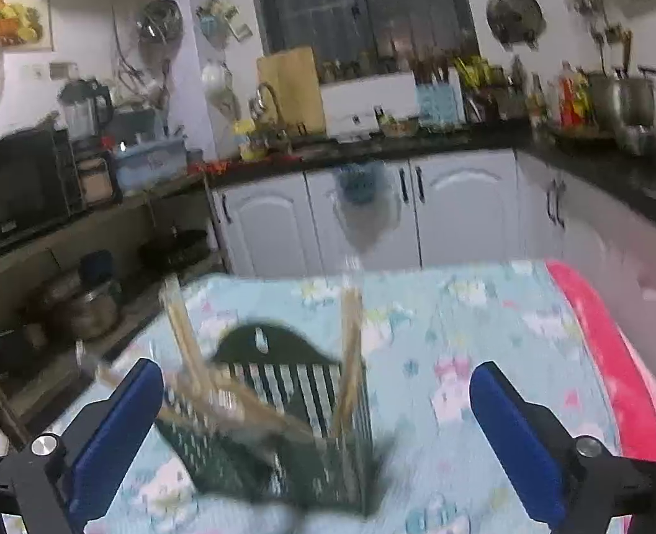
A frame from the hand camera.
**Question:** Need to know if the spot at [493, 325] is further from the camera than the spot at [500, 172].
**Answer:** No

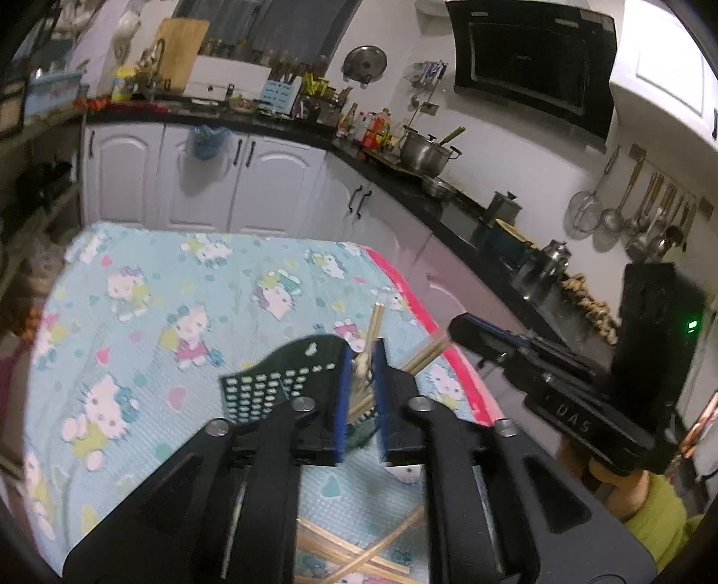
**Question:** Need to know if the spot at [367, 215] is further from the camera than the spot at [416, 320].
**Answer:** Yes

